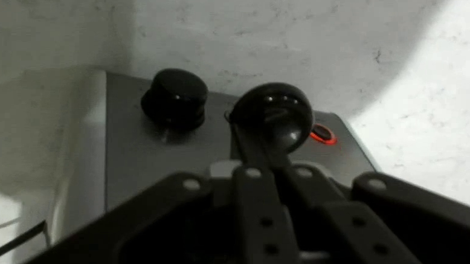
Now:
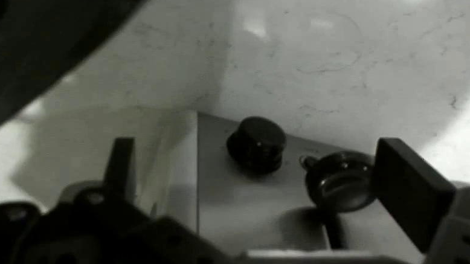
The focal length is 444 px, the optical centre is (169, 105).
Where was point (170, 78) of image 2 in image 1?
[71, 52]
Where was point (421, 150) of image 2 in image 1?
[347, 107]
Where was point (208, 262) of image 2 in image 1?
on the gripper
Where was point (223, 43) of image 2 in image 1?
[126, 8]
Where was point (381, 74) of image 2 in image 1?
[303, 32]
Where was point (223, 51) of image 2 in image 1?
[127, 18]
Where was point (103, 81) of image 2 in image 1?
out of view
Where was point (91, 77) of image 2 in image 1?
out of view
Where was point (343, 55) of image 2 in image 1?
[261, 14]
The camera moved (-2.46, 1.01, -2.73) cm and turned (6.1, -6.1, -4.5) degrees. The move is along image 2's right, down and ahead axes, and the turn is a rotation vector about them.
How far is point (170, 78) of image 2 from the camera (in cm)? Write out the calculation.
Same point in image 1: (71, 52)
Lens distortion: small
Corrected for the turn = (71, 52) rotated by (-6.1, 6.1, 4.5) degrees = (123, 95)
Disparity in x = 123 - 170 = -47 px
Pixels from centre = 123 - 169 = -46 px
Depth = (focal length · move right - pixels from centre · move ahead) / disparity = (444 · (-2.46) - (-46) · (-2.73)) / (-47) = (-1092.24 - 125.58) / (-47) = -1217.82 / (-47) = 25.9 cm
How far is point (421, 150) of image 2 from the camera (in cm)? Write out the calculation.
Same point in image 1: (347, 107)
Lens distortion: small
Corrected for the turn = (347, 107) rotated by (-6.1, 6.1, 4.5) degrees = (404, 173)
Disparity in y = 173 - 150 = 23 px
Pixels from centre = 173 - 105 = 68 px
Depth = (focal length · move down - pixels from centre · move ahead) / disparity = (444 · 1.01 - 68 · (-2.73)) / 23 = (448.44 - (-185.64)) / 23 = 634.08 / 23 = 27.6 cm
